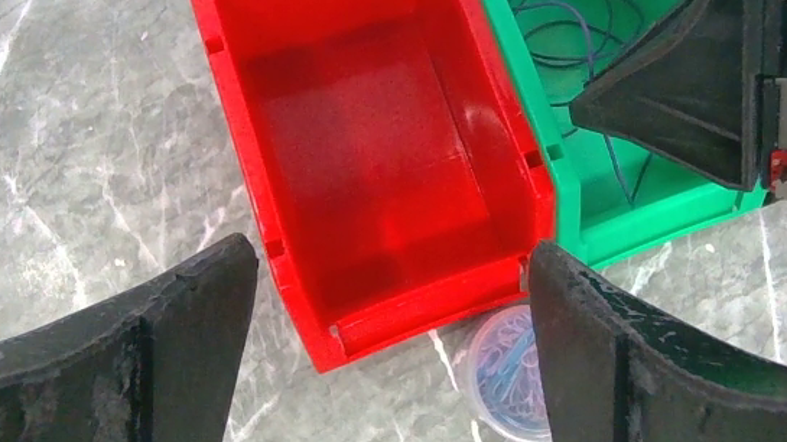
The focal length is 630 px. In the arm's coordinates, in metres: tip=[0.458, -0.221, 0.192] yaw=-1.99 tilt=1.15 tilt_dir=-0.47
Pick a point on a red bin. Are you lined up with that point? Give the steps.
Red bin: at (237, 117)
Where the gripper would land, going straight down: (366, 298)
Gap right in the image ≈ -0.057 m
Gap up in the image ≈ 0.067 m
Image right, in the arm's axes = (cos(yaw), sin(yaw)) = (cos(-1.99), sin(-1.99)) = (-0.407, -0.913)
Image up, in the arm's axes = (-sin(yaw), cos(yaw)) = (0.913, -0.407)
Move = gap right × image right + gap up × image up = -0.057 × (-0.407, -0.913) + 0.067 × (0.913, -0.407) = (0.084, 0.025) m
New position = tip + move = (0.458, -0.221) + (0.084, 0.025) = (0.542, -0.196) m
Distance to move = √(0.084² + 0.025²) = 0.088 m
Lined up (within 0.02 m)? 0.088 ≥ 0.02, so no
